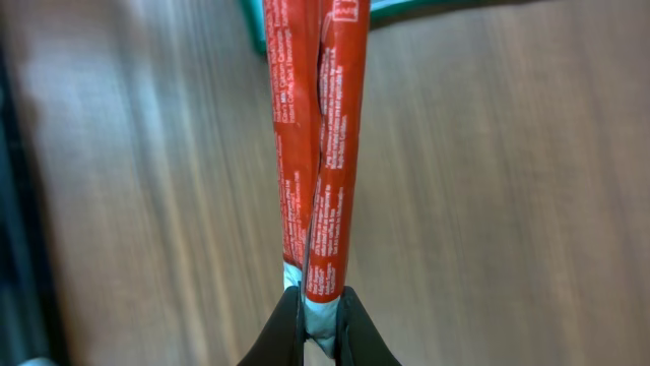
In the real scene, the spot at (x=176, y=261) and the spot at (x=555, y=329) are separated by 27.1 centimetres, point to point.
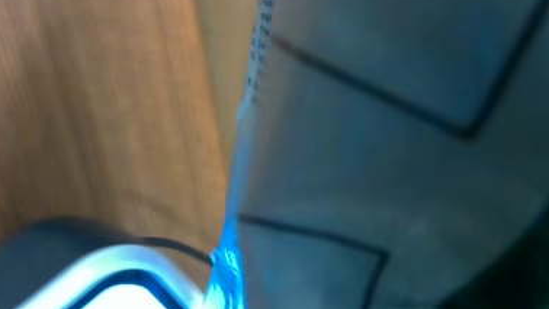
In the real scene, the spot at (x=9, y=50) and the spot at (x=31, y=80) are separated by 1.5 centimetres, point to point.
